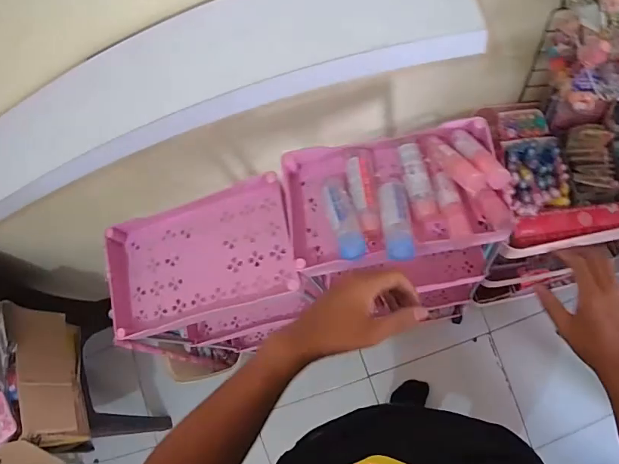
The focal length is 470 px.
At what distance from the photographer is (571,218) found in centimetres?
72.6

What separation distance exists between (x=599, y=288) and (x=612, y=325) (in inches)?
1.75

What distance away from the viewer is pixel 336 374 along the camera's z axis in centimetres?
134.1

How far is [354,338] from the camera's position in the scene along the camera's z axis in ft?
1.521

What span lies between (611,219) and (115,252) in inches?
33.68

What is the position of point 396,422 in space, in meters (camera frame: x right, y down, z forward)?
(0.124, 0.283, 0.643)

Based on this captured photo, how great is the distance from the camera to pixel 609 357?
0.410 meters

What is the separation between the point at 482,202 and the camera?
0.575 m

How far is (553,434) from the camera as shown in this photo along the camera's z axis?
1165 millimetres

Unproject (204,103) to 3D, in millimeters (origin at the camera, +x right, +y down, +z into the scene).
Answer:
(-119, -142, 496)

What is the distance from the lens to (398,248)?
0.584 meters

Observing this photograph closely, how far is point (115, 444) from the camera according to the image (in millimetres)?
1490

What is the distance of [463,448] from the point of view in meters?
0.641

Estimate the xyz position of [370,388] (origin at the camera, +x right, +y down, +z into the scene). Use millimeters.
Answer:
(172, 459, 1314)

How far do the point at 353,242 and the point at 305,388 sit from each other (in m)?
0.866
